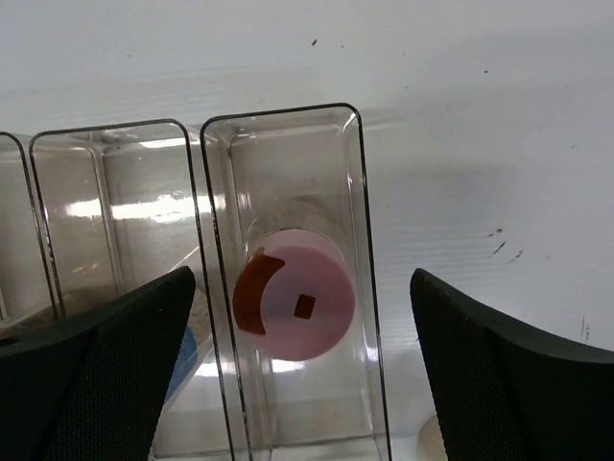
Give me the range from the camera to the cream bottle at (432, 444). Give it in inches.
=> It's roughly 10.6in from the lens.
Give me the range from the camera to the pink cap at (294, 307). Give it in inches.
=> It's roughly 5.6in from the lens.
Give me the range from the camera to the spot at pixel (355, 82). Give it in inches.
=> It's roughly 9.4in from the lens.
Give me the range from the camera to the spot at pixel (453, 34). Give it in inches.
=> It's roughly 9.3in from the lens.
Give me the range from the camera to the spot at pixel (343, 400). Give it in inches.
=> It's roughly 10.5in from the lens.
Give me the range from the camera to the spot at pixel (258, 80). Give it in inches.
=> It's roughly 9.3in from the lens.
